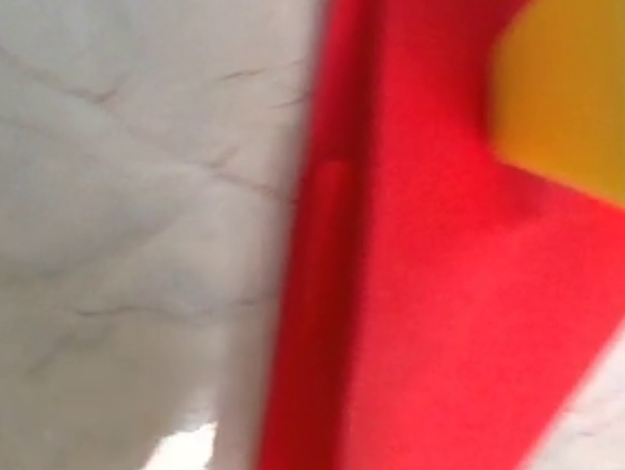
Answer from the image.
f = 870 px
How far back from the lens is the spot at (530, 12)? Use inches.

4.2 inches

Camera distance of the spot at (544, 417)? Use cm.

14.4 centimeters

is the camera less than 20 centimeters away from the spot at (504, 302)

Yes

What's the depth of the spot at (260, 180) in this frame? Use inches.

4.1 inches

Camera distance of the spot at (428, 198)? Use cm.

11.7 centimeters

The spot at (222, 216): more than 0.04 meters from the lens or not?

Yes

